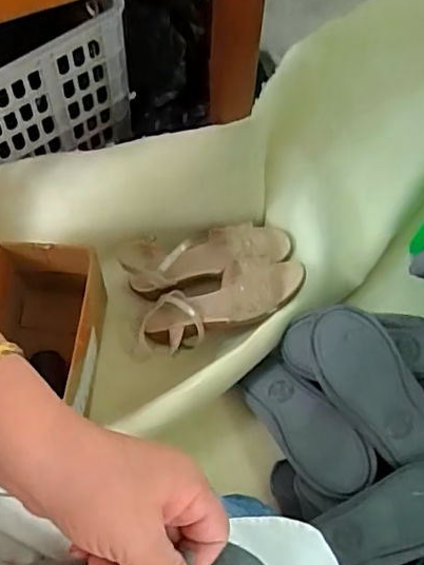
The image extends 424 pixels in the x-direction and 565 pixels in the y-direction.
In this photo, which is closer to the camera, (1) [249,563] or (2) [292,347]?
(1) [249,563]

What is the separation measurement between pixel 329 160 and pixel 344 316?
0.452 m

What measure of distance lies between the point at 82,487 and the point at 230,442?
613 mm

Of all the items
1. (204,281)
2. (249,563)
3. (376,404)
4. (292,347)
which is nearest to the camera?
(249,563)

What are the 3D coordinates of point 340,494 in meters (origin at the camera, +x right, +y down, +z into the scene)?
(0.159, 0.264, 0.730)

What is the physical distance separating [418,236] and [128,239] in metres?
0.428

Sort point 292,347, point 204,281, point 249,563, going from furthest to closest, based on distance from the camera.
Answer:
1. point 204,281
2. point 292,347
3. point 249,563

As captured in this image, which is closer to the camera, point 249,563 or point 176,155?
point 249,563

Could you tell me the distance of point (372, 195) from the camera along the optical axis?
1.176 meters

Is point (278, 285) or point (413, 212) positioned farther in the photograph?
point (413, 212)

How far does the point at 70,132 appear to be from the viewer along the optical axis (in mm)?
961

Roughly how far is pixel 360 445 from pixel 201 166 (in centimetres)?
45.1

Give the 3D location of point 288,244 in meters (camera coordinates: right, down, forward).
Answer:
(0.110, -0.054, 0.885)

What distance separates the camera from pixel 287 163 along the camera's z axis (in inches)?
40.30

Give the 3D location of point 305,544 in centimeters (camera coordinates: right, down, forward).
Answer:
(6.0, 16.8, 37.2)

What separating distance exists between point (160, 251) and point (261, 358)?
0.231 meters

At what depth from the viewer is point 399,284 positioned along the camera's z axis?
3.019 ft

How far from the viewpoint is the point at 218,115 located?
2.589ft

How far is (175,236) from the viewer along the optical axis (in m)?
0.921

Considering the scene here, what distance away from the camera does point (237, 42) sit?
2.246ft

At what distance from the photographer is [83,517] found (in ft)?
0.854

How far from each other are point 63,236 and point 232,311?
0.891ft

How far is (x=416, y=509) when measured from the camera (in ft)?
2.177
